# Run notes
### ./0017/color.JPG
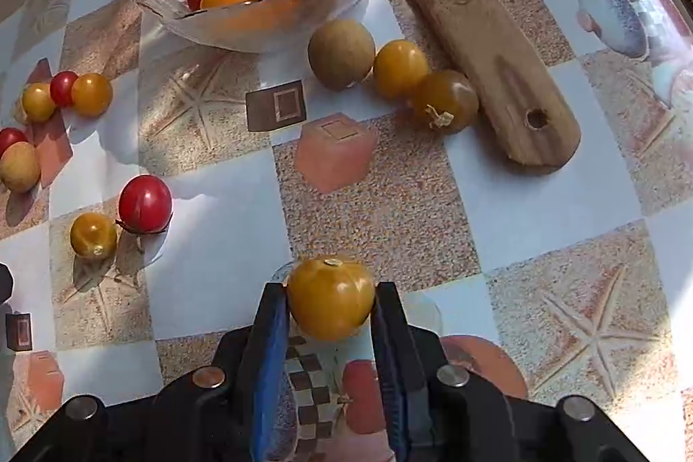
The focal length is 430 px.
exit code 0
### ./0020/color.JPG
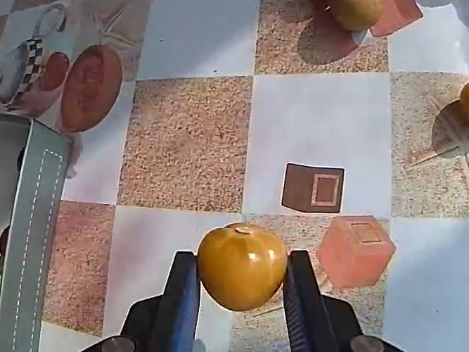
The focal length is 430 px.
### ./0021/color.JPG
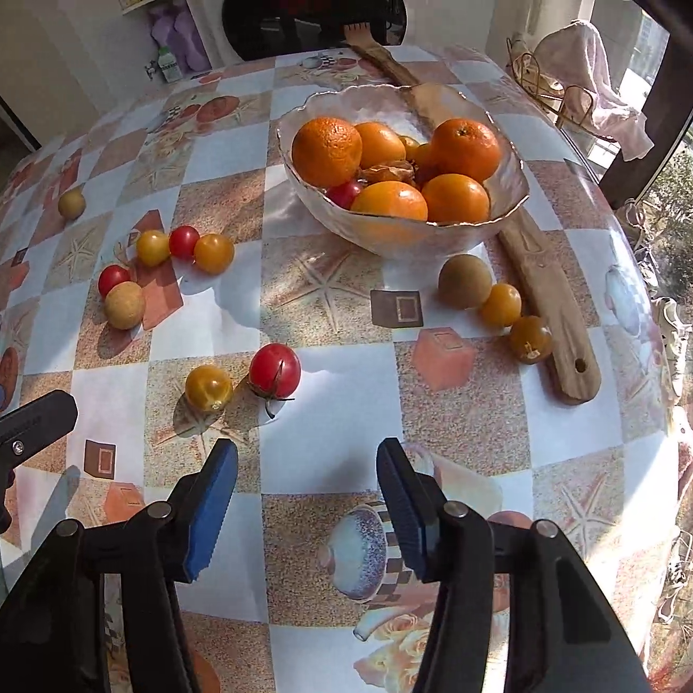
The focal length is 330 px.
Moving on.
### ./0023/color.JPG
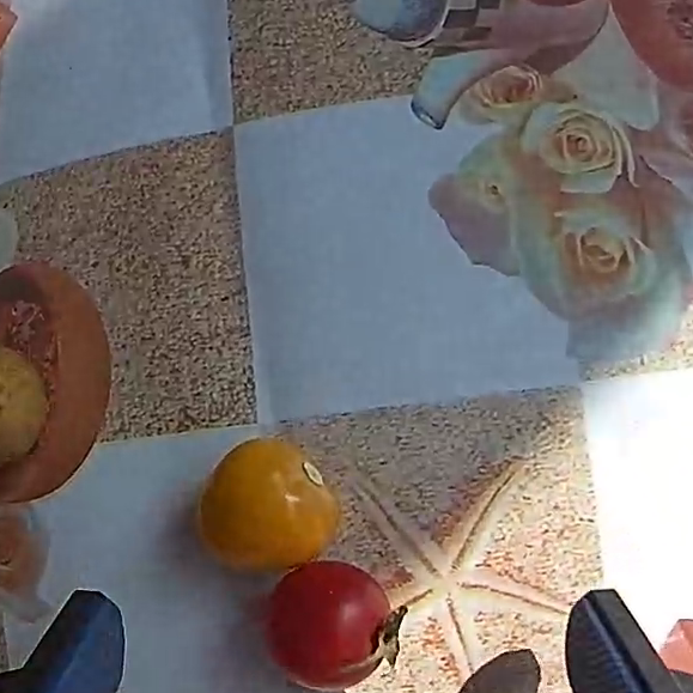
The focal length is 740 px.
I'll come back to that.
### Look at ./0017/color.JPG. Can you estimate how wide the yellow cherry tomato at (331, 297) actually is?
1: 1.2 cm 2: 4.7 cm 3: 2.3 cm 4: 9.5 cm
3: 2.3 cm

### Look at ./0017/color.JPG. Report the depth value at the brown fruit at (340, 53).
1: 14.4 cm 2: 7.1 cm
1: 14.4 cm

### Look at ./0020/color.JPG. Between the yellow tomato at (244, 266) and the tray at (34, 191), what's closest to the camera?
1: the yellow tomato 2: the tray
1: the yellow tomato

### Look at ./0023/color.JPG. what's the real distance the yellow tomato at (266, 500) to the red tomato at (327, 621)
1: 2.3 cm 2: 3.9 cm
1: 2.3 cm

